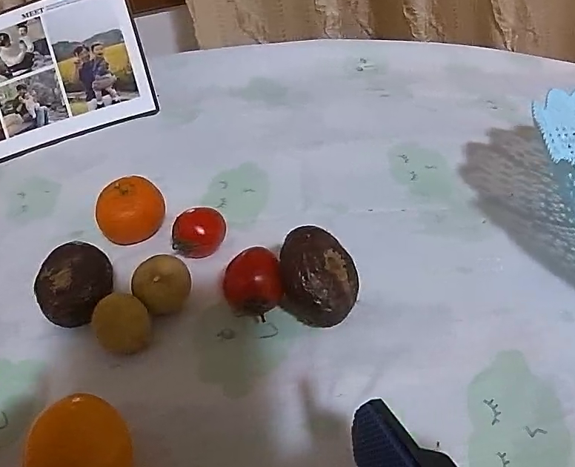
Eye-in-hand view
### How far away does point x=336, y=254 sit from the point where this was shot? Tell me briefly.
I'd say 18.9 centimeters.

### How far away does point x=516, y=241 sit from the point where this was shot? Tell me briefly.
I'd say 23.1 centimeters.

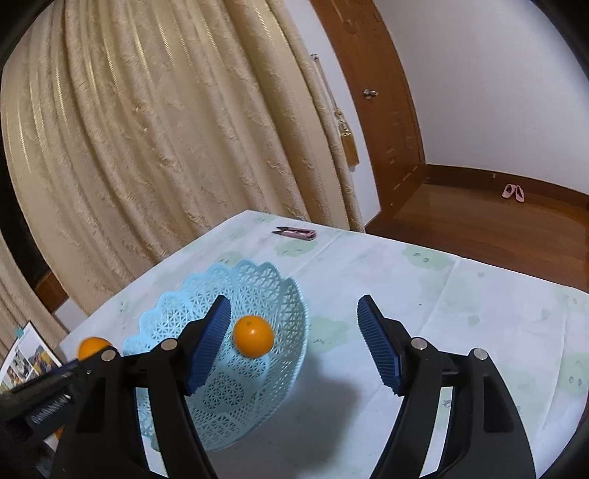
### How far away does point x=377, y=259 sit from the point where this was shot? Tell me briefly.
I'd say 25.9 centimeters.

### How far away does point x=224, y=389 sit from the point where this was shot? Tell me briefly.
I'd say 17.3 centimeters.

